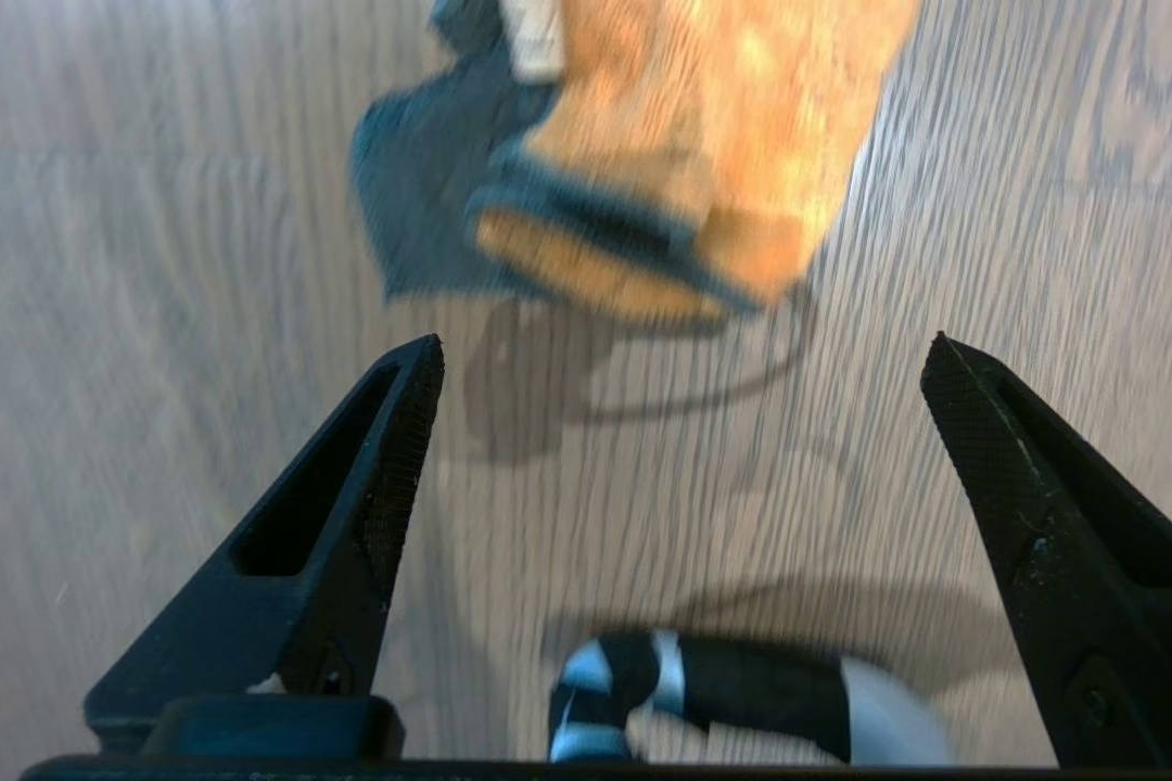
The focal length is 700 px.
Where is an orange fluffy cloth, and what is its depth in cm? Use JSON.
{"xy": [657, 204], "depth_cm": 17.0}
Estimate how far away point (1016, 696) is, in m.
0.33
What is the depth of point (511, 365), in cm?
25.4
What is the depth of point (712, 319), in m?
0.25
